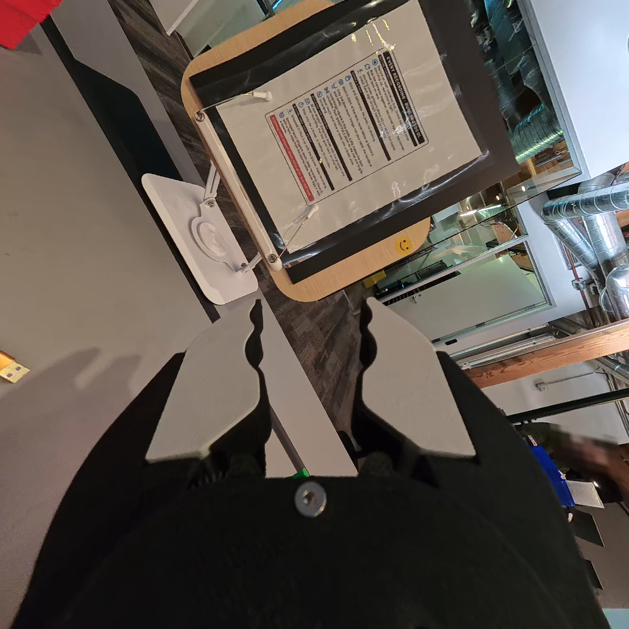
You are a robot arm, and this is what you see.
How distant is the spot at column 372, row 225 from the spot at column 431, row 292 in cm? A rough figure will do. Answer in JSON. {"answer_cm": 446}
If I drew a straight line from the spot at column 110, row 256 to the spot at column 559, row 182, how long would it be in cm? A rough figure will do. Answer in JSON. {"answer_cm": 310}
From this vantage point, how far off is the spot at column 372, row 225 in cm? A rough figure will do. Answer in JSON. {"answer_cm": 36}
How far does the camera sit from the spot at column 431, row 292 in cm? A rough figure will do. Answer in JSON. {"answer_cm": 440}
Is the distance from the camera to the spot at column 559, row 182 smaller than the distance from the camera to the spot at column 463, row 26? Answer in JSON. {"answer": false}
